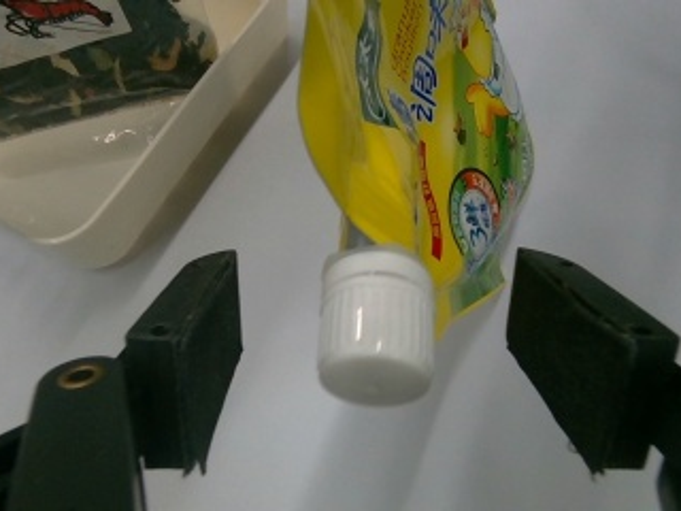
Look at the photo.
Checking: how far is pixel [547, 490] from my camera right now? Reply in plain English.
Close to 20.5 centimetres.
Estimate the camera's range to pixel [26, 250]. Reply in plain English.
25.6 centimetres.
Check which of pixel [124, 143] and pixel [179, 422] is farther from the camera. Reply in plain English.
Pixel [124, 143].
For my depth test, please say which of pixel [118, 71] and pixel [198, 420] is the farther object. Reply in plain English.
Pixel [118, 71], it's more distant.
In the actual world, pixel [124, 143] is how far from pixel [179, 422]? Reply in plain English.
Roughly 25.1 centimetres.
